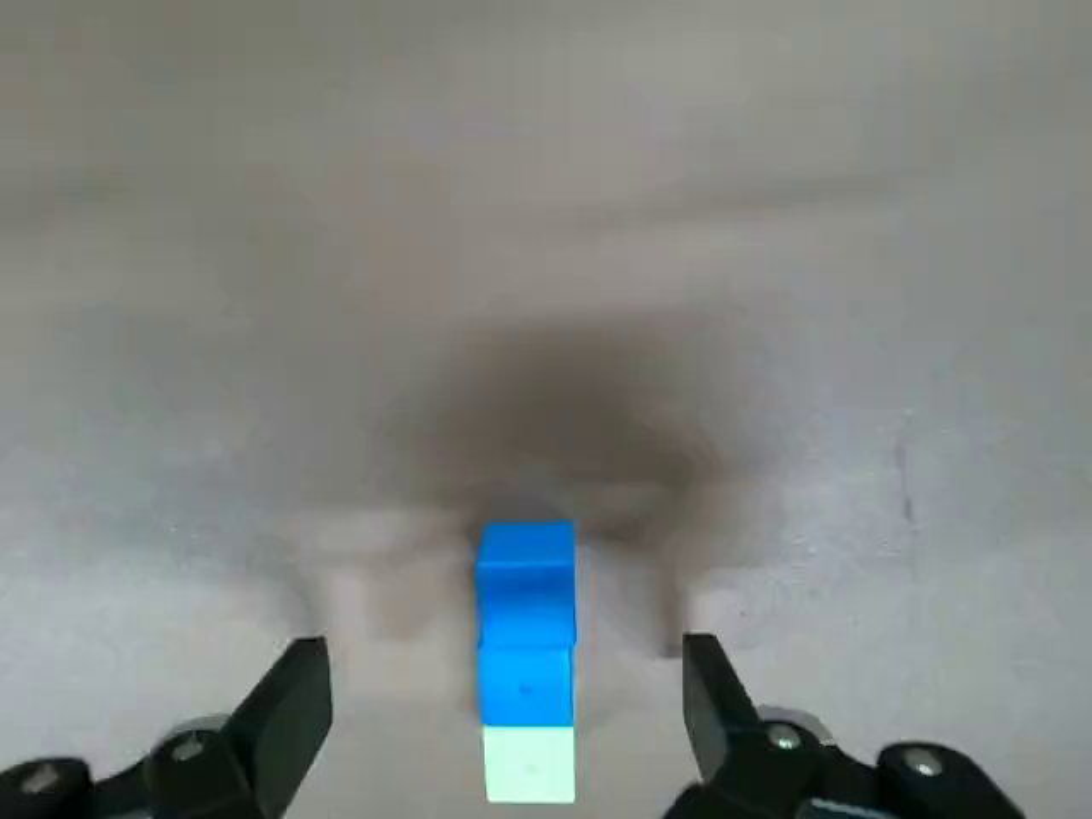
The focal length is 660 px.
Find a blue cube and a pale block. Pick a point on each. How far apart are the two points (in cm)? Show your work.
Blue cube: pixel (528, 589), depth: about 12.9 cm
Pale block: pixel (528, 763), depth: about 13.7 cm
Offset across the image: about 3.8 cm
Depth offset = 13.7 - 12.9 = 0.8 cm
Total distance = sqrt(offset across the image^2 + depth offset^2) = sqrt(3.8^2 + 0.8^2) = 3.9 cm
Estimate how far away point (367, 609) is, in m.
0.16
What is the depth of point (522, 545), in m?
0.14
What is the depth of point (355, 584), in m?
0.15
